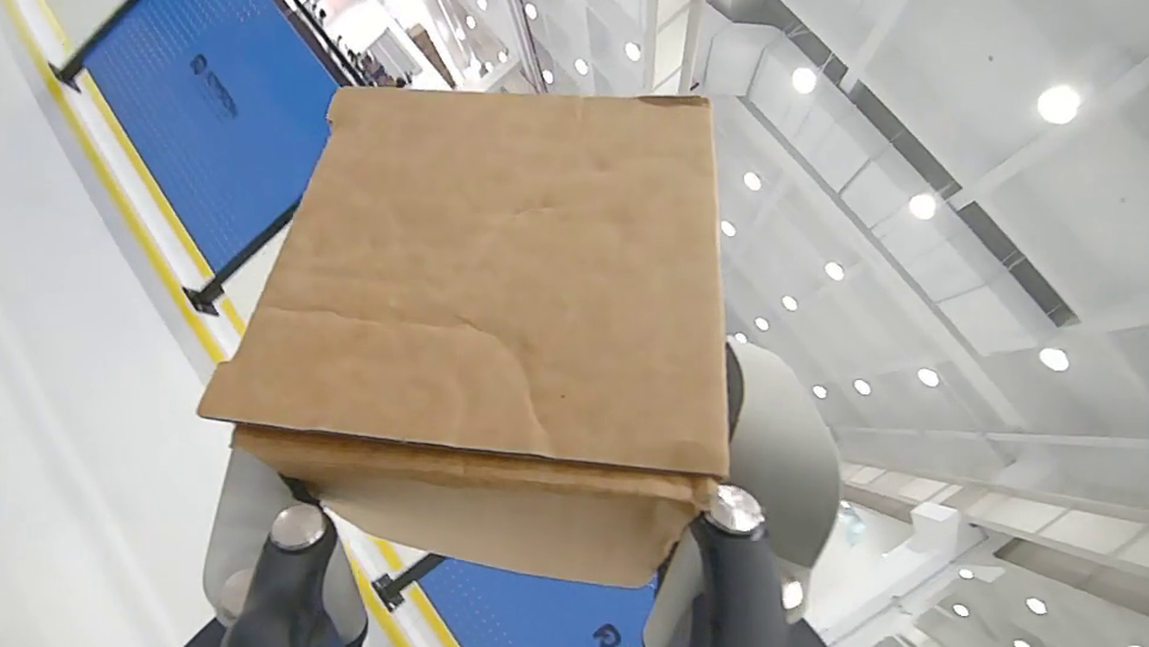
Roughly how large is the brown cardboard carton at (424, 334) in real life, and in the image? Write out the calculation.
Actual span: about 7.7 cm
Edges: (246, 330), (722, 343)
Span in the image = sqrt((722 - 246)^2 + (343 - 330)^2) = 476 px
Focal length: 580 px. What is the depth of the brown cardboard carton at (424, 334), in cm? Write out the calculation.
Depth = focal length * actual span / span in the image = 580 * 7.7 / 476 = 9.4 cm
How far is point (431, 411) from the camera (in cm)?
8.5
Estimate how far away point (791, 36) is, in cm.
360.6
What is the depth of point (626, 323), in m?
0.092
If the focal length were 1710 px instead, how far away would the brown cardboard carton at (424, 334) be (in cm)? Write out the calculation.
Depth = focal length * actual span / span in the image = 1710 * 7.7 / 476 = 27.7 cm
